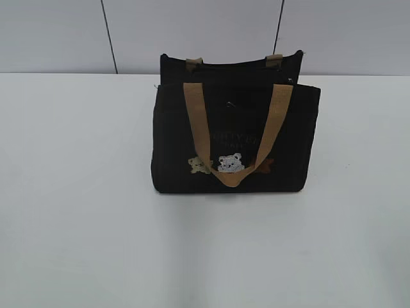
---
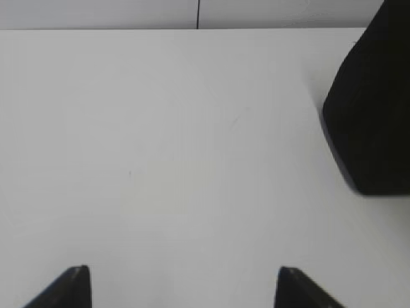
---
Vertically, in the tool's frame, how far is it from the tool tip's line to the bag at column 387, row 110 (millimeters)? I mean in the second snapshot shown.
Up by 5 millimeters.
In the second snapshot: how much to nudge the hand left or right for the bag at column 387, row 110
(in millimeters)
Right by 199 millimeters.
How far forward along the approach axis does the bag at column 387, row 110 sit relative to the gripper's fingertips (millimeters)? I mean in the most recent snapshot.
Around 299 millimeters.
